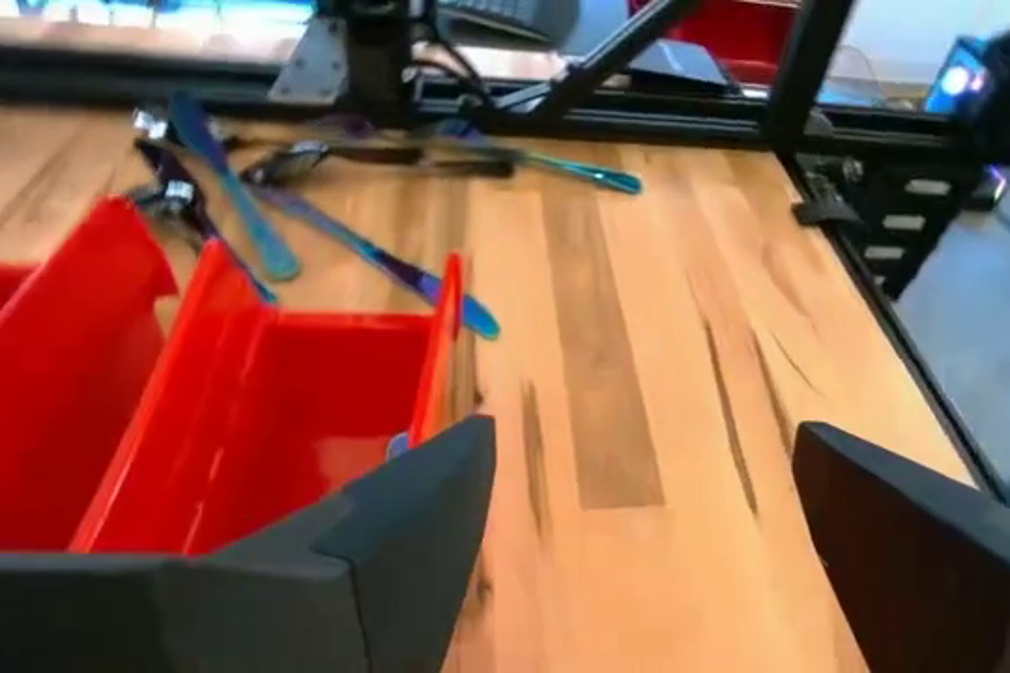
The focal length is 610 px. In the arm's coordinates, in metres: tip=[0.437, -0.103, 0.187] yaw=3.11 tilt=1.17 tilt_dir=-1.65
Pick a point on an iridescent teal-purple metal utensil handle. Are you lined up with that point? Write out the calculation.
Iridescent teal-purple metal utensil handle: pixel (414, 277)
Going straight down, the gripper lands: below the image
Gap right in the image ≈ -0.112 m
Gap up in the image ≈ 0.253 m
Image right, in the arm's axes = (cos(yaw), sin(yaw)) = (cos(3.11), sin(3.11)) = (-1.000, 0.032)
Image up, in the arm's axes = (-sin(yaw), cos(yaw)) = (-0.032, -1.000)
Move = gap right · image right + gap up · image up = -0.112 · (-1.000, 0.032) + 0.253 · (-0.032, -1.000) = (0.104, -0.257) m
Target = tip + move = (0.437, -0.103) + (0.104, -0.257) = (0.541, -0.360) m
Distance to move = √(0.104² + (-0.257)²) = 0.277 m
Lined up (within 0.02 m)? 0.277 ≥ 0.02, so no
